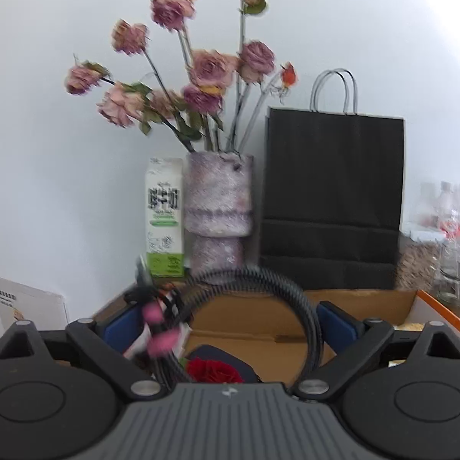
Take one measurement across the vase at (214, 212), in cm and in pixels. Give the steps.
True size ≈ 12.0 cm
Opposite edges: (184, 212), (251, 212)
Size in the image = 251 - 184 = 67 px
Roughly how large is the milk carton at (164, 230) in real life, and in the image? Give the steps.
True size ≈ 23.1 cm
Opposite edges: (164, 158), (164, 276)
Size in the image = 276 - 158 = 118 px
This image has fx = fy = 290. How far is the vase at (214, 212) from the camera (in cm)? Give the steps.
Depth = focal length · true size / size in the image = 290 · 12.0 / 67 = 51.9 cm
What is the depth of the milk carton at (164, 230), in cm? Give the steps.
Depth = focal length · true size / size in the image = 290 · 23.1 / 118 = 56.8 cm
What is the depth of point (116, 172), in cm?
64.0
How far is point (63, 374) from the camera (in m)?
0.057
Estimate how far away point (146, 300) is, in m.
0.134
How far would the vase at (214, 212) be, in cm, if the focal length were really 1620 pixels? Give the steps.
Depth = focal length · true size / size in the image = 1620 · 12.0 / 67 = 290.1 cm
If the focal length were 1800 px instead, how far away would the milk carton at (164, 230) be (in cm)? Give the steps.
Depth = focal length · true size / size in the image = 1800 · 23.1 / 118 = 352.4 cm
